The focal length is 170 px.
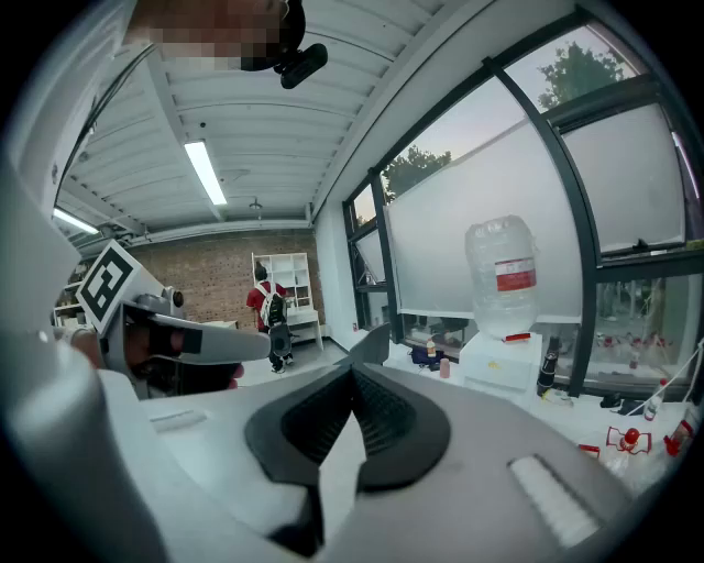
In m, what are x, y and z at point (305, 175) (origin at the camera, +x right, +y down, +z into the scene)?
(-0.681, -1.595, 2.208)

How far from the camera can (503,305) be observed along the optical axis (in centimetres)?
44.2

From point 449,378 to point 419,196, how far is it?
1569 mm

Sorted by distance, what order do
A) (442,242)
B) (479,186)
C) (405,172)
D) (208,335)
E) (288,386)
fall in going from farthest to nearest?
(405,172) > (442,242) > (479,186) > (208,335) > (288,386)

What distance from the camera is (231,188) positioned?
2018mm

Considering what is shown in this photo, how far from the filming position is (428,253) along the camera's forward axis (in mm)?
1433

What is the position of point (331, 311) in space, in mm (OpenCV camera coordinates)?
(-361, 593, 3136)

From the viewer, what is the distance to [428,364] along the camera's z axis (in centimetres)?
124.5

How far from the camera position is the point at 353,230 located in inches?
104.74

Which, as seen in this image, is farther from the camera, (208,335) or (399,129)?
(399,129)

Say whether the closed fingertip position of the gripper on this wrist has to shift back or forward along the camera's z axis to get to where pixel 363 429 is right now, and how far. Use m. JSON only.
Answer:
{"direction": "back", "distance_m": 0.020}

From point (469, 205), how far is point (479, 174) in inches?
9.35

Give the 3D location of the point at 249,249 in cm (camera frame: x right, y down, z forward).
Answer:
(-203.9, -64.4, 300.7)

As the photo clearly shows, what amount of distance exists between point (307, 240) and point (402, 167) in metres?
2.47

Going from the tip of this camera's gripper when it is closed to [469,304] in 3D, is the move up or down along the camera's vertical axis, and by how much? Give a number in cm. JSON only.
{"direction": "down", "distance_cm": 12.7}

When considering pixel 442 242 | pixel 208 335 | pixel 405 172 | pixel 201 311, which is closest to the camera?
pixel 208 335

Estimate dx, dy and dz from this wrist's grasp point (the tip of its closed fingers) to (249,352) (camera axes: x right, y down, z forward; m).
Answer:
(-0.077, 0.006, 0.012)

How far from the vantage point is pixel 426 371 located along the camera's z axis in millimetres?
1179

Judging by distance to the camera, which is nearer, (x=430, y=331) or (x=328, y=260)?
(x=430, y=331)

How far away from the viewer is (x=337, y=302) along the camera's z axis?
2.81 m

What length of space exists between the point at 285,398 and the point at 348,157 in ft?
7.49

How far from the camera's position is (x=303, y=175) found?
2.19m

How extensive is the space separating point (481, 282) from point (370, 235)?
1.90 meters

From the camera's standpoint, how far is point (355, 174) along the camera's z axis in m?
2.02

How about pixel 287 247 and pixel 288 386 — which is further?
pixel 287 247

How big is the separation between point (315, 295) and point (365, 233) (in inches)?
71.30

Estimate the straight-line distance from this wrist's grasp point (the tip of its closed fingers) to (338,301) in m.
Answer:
2.66
